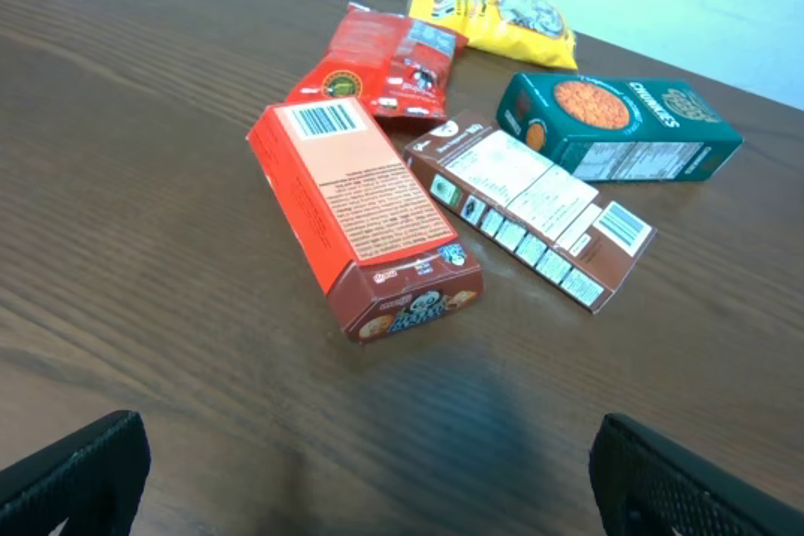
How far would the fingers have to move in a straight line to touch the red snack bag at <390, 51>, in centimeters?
About 33.0 centimeters.
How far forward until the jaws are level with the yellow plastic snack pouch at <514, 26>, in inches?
16.3 inches.
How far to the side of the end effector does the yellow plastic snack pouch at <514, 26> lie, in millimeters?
Roughly 132 millimeters right.
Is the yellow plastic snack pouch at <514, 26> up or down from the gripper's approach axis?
You'd move up.
